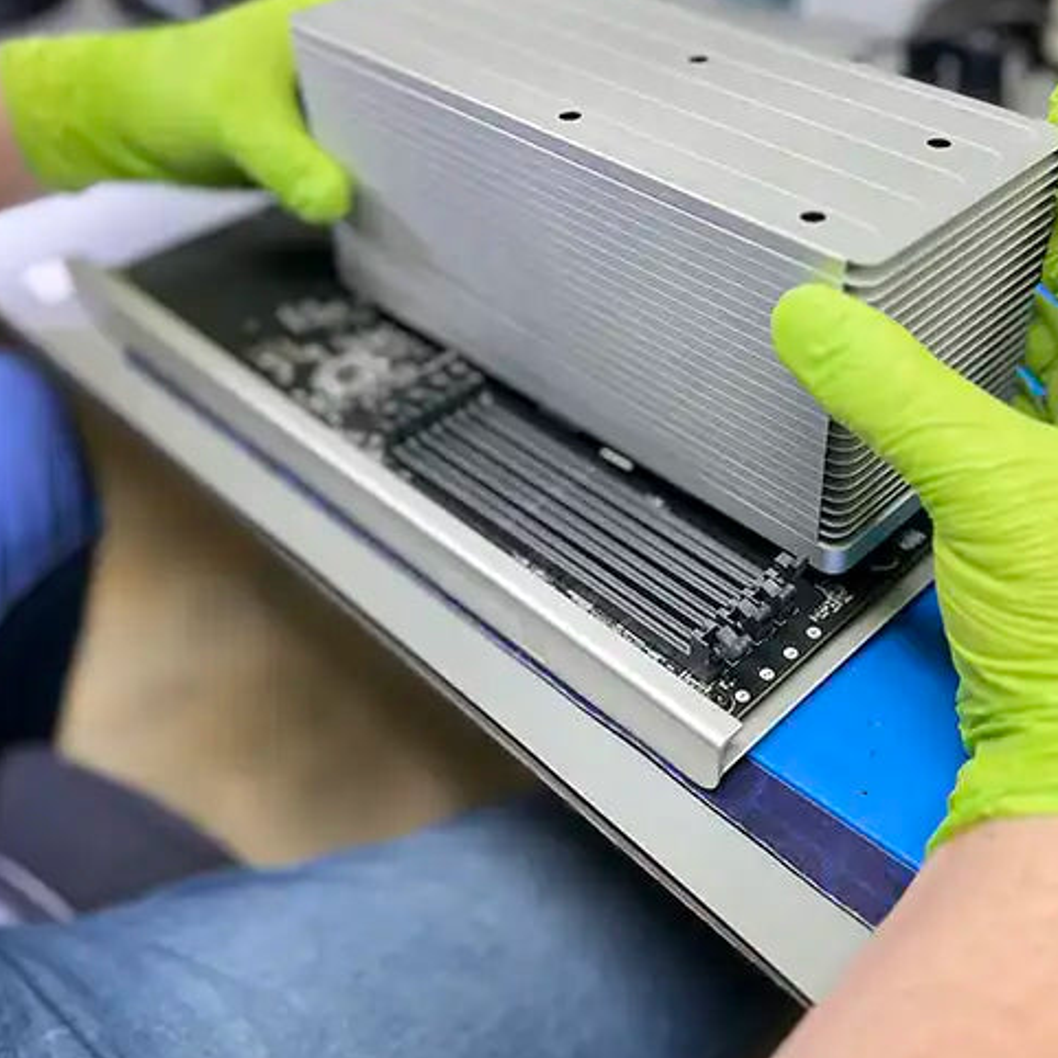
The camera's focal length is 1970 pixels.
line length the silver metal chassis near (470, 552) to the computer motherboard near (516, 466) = 4 centimetres
